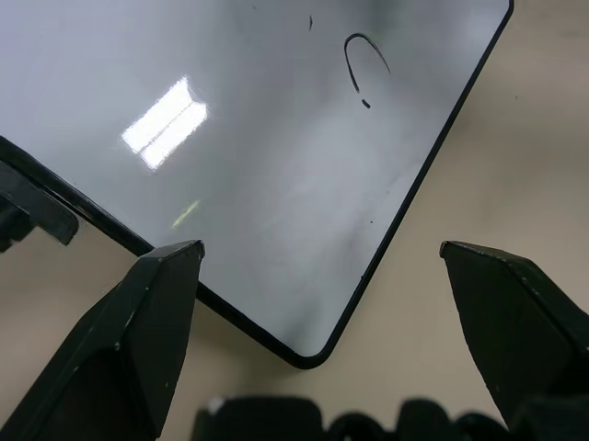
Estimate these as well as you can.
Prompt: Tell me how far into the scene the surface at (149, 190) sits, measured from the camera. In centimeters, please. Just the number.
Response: 11.8

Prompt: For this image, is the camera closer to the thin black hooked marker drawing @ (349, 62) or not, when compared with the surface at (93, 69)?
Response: No.

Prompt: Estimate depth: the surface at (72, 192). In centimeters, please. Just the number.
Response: 10.4

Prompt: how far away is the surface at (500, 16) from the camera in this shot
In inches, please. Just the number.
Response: 9.0

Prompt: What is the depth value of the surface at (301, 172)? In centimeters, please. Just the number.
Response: 15.0

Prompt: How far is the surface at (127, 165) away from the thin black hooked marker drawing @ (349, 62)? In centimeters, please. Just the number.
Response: 11.1

